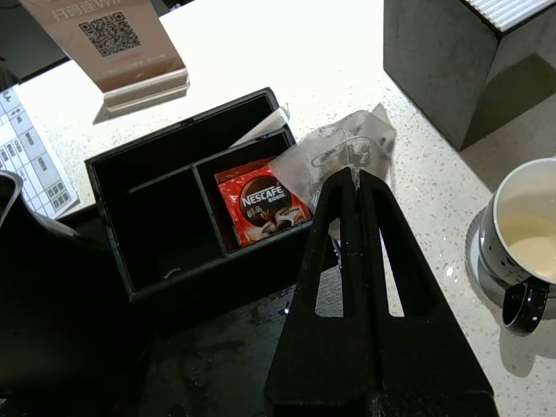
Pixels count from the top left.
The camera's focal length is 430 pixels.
Tell me how far into the scene the point at (486,347) sits, measured from the camera.
Options: 578 mm | 330 mm
330 mm

The tea bag seen at (339,153) or the red packet seen at (260,199), which one's closer?
Options: the red packet | the tea bag
the tea bag

How far is the tea bag seen at (339,153) away from the red packet seen at (260,199)?
Options: 227 mm | 111 mm | 464 mm | 950 mm
227 mm

what's the real distance the black box seen at (159,162) to the point at (209,326)
Options: 50 mm | 87 mm | 149 mm
149 mm

Is the point at (209,326) nearer to the camera than the point at (114,140), or the other way round?
Options: the point at (114,140) | the point at (209,326)
the point at (209,326)

